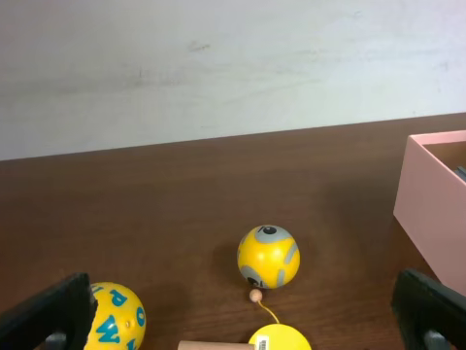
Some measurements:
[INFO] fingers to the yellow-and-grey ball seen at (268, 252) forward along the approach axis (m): 0.141
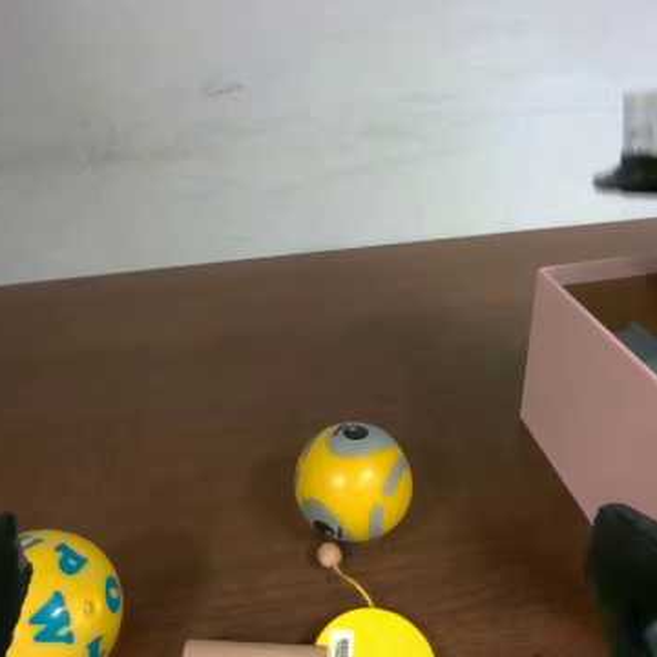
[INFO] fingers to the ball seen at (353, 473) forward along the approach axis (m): 0.143
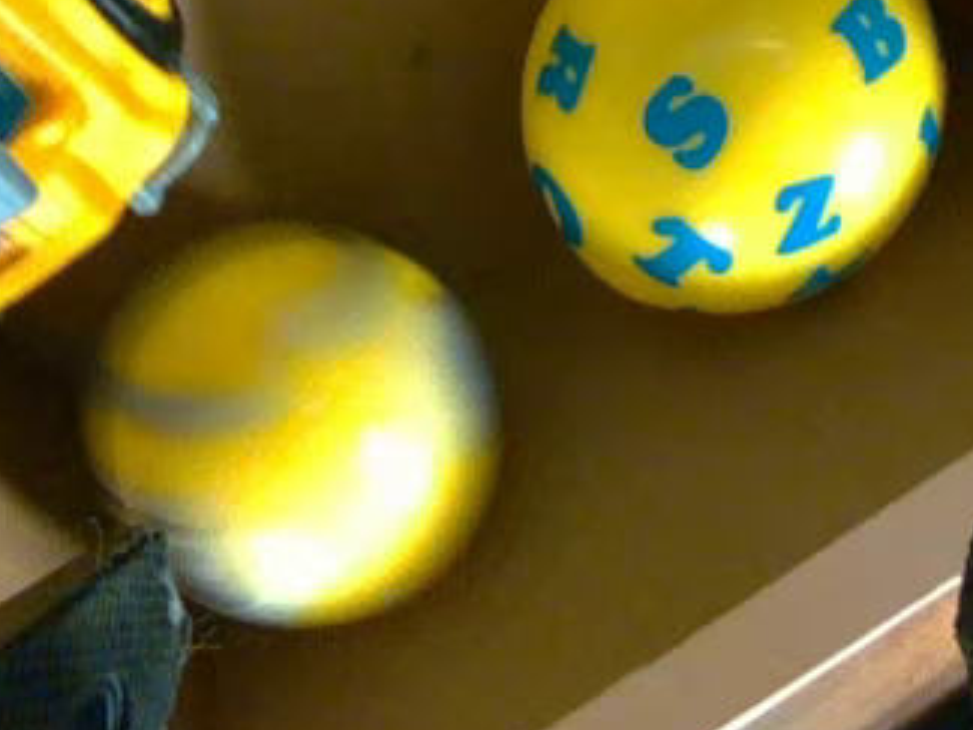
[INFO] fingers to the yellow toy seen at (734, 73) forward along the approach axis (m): 0.052
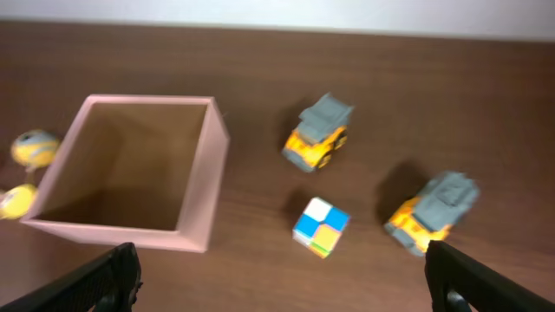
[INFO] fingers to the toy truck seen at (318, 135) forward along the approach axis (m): 0.291
